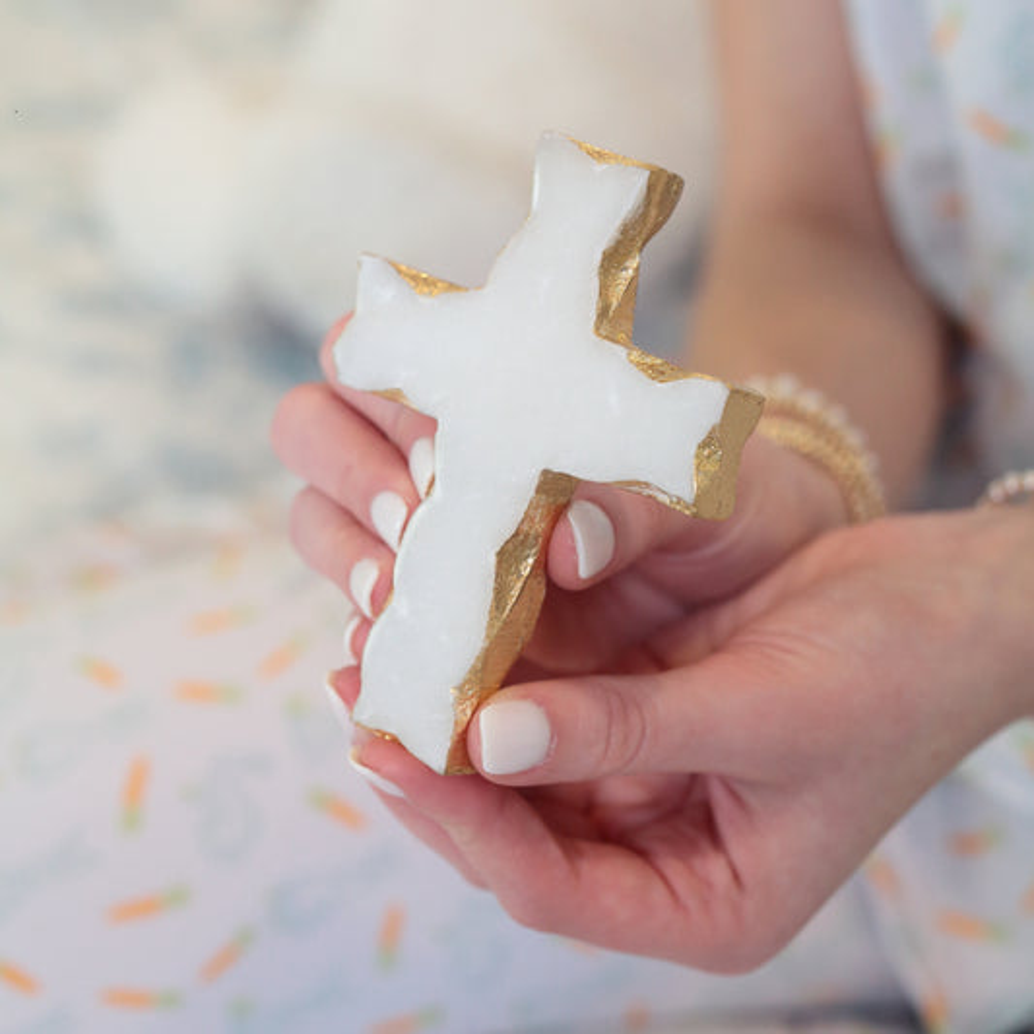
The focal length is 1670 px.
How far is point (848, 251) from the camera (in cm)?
54.0
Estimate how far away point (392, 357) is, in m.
0.329
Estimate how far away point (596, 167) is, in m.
0.315
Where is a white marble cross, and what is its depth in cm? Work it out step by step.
Position in the image: (522, 431)
Opposite edges: (412, 751), (621, 158)
Span in the image = sqrt((621 - 412)^2 + (751 - 158)^2) = 629 px
Real span: about 12.0 cm
Depth = focal length * real span / span in the image = 1670 * 12.0 / 629 = 31.9 cm
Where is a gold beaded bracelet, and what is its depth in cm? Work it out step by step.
Position in the image: (823, 441)
Opposite edges: (761, 377), (885, 511)
Span in the image = sqrt((885 - 761)^2 + (511 - 377)^2) = 183 px
Real span: about 4.7 cm
Depth = focal length * real span / span in the image = 1670 * 4.7 / 183 = 42.9 cm
